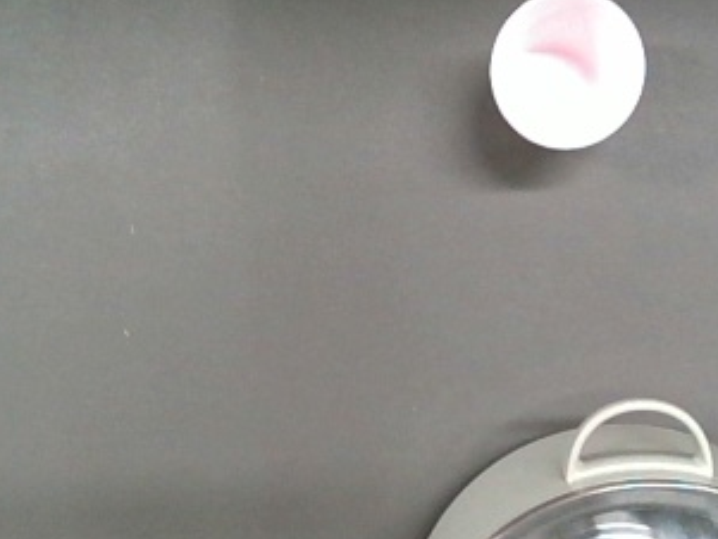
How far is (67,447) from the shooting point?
1.895 ft

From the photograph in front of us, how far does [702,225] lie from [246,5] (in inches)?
11.61

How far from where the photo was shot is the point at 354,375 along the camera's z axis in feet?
1.836

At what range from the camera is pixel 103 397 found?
0.574 meters

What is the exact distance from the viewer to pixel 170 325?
0.569 meters

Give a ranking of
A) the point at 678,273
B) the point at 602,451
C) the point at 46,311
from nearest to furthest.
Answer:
the point at 602,451 < the point at 678,273 < the point at 46,311

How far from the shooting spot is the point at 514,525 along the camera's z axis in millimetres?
429

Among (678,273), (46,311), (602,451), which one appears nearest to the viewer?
(602,451)

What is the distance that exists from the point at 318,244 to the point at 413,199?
6.3 cm

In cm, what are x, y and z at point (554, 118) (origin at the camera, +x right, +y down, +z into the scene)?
(10.5, -8.0, 49.9)

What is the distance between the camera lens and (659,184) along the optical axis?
1.772 ft

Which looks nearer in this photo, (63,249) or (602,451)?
(602,451)

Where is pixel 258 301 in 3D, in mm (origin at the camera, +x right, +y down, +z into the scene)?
(-59, 20, 564)

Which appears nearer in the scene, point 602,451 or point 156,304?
point 602,451

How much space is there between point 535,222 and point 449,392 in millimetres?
114

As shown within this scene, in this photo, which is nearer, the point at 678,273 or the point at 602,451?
the point at 602,451

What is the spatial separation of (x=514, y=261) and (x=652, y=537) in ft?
0.593

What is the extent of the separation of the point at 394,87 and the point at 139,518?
306 millimetres

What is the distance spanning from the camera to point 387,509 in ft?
1.841

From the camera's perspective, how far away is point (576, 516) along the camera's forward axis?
432 millimetres

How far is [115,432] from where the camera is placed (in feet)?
1.885

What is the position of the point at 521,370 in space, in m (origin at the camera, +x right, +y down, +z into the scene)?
(0.098, 0.062, 0.551)

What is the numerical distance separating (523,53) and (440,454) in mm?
238
